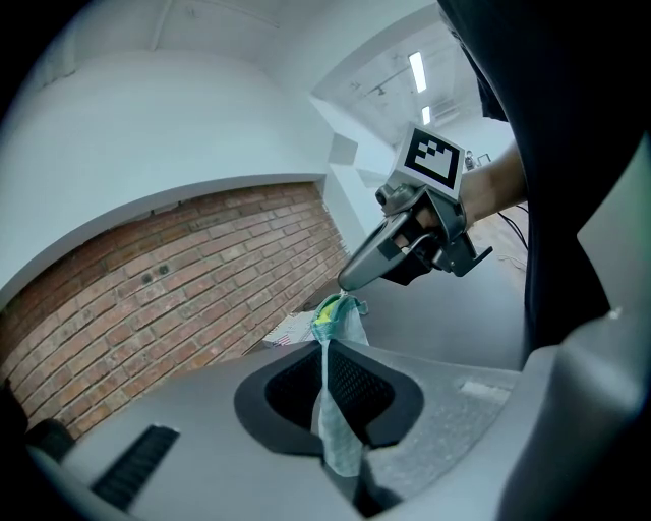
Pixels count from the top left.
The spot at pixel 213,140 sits 478mm from the camera.
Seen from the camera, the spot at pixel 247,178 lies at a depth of 602mm.
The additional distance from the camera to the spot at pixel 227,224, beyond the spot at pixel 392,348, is 332mm.
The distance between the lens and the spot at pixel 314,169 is 915mm.
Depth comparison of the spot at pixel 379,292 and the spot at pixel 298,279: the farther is the spot at pixel 298,279.
